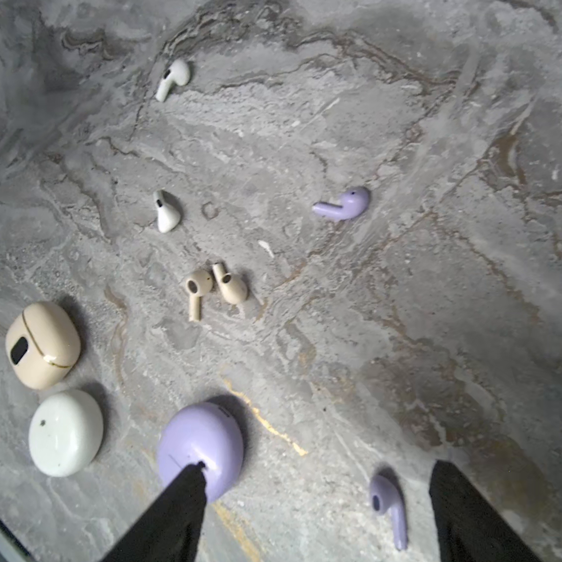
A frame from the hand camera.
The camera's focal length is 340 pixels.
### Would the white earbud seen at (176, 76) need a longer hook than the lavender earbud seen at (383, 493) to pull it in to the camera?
yes

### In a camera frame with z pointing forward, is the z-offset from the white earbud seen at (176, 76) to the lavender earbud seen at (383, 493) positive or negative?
negative

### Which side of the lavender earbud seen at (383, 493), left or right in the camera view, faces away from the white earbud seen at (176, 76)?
right

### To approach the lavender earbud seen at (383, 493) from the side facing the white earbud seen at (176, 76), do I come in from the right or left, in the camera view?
left

